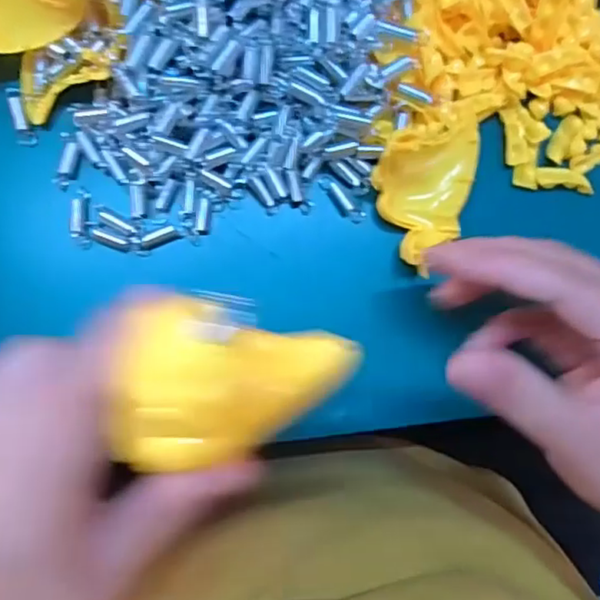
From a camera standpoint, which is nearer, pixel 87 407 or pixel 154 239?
pixel 87 407

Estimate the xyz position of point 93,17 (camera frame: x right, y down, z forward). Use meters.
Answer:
(-0.096, -0.132, 0.277)

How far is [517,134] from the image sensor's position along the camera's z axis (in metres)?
0.305

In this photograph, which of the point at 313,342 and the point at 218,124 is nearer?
the point at 313,342

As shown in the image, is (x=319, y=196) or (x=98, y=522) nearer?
(x=98, y=522)

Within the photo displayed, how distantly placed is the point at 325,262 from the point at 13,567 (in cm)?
18.3

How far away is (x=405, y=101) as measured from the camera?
0.290 meters

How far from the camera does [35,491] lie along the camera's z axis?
7.56 inches

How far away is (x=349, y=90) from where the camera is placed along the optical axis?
27.5cm

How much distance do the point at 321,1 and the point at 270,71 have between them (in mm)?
36

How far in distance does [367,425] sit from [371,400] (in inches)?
0.49

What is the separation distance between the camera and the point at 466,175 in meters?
0.294

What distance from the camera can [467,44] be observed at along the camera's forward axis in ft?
0.967

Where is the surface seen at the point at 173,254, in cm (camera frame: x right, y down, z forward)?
(-6.3, -2.3, 29.9)

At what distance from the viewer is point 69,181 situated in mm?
289

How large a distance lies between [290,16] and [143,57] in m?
0.067

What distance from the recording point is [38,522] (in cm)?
19.2

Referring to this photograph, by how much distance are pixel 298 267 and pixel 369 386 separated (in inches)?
2.67

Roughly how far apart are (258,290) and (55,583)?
0.502 ft

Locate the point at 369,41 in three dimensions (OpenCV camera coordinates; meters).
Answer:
(0.031, -0.116, 0.271)

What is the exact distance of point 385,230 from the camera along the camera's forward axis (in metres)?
0.300
